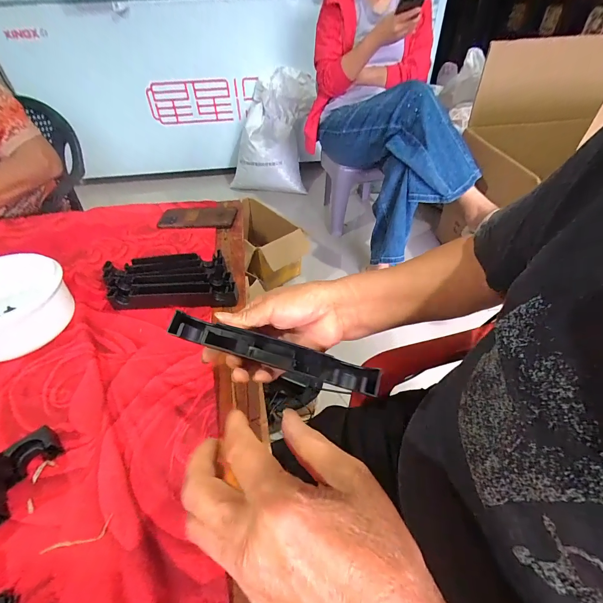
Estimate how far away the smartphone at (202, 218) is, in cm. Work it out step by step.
Opposite edges: (160, 217), (236, 217)
Physical span across the line of sight ≈ 16.4 cm
Apparent span = 236 − 160 = 76 px
Focal length ≈ 320 px
Depth = focal length × physical span / apparent span = 320 × 16.4 / 76 = 69.1 cm
